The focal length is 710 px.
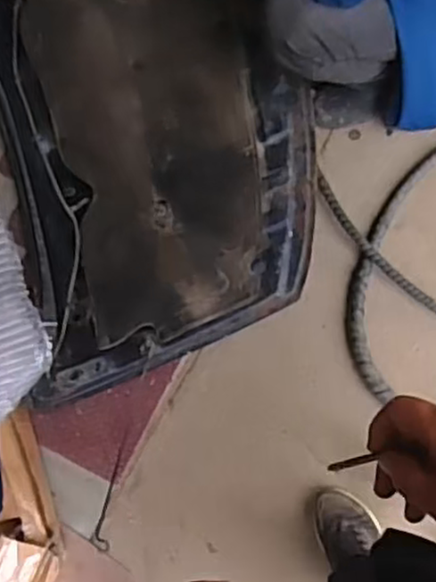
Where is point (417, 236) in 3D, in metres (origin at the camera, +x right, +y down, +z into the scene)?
(0.416, -0.109, 1.498)

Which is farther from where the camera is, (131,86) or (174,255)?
(131,86)

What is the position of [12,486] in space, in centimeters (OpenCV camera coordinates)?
(-40.3, 38.3, 135.5)

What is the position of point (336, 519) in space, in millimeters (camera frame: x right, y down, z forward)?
(228, 437, 1311)

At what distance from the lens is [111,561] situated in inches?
54.72

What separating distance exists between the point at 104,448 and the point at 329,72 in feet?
2.767

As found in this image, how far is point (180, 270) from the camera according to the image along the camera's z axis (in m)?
1.417

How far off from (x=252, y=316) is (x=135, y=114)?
0.523 m

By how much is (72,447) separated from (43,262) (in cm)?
39.7

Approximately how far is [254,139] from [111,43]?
1.299 ft

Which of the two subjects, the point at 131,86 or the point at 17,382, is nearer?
the point at 17,382

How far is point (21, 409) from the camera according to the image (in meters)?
1.432

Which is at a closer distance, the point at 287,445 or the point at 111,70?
the point at 287,445

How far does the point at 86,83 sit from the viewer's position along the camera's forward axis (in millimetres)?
1613

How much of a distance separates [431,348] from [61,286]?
768 millimetres

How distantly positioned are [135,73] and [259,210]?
423mm

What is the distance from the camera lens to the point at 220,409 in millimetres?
1475

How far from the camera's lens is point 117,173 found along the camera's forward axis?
1.542m

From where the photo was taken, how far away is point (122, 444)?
146.1 centimetres

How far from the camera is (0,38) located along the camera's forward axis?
65.35 inches

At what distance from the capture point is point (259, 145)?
1.494 meters
